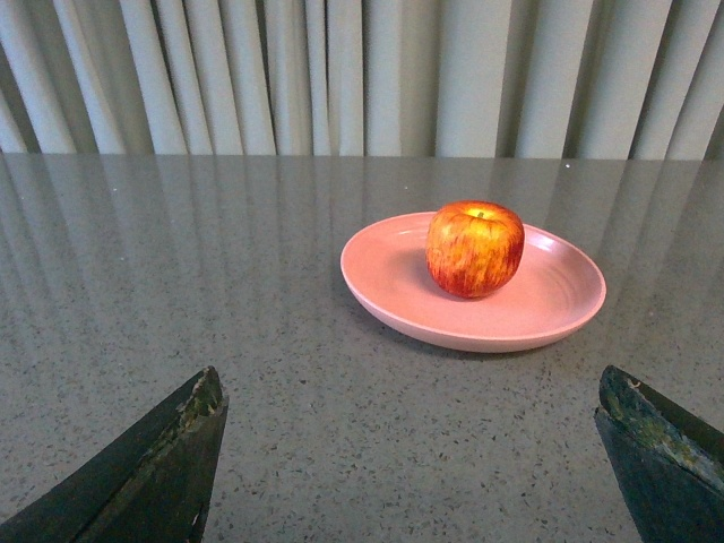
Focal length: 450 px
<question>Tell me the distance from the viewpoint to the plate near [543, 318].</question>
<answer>Approximately 12.4 in.</answer>
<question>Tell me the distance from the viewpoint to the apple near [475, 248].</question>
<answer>Approximately 11.8 in.</answer>
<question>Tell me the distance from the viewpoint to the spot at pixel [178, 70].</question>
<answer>Approximately 25.5 in.</answer>
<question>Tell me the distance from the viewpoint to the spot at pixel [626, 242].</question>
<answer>Approximately 17.7 in.</answer>
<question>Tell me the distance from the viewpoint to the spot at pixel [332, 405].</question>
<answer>Approximately 9.9 in.</answer>
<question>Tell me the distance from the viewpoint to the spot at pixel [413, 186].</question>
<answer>Approximately 23.5 in.</answer>
